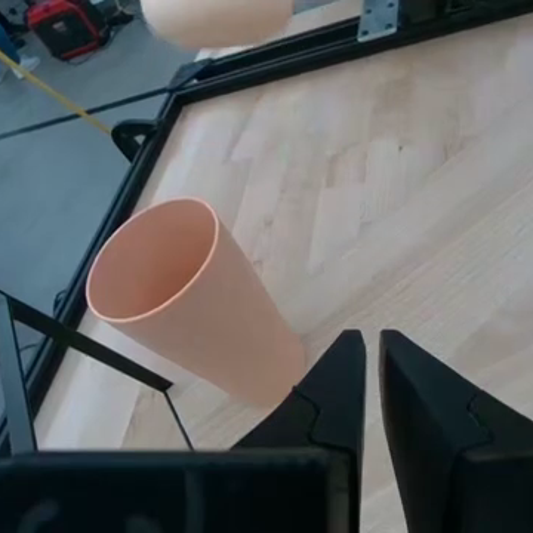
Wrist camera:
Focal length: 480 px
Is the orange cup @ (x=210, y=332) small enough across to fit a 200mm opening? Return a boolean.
true
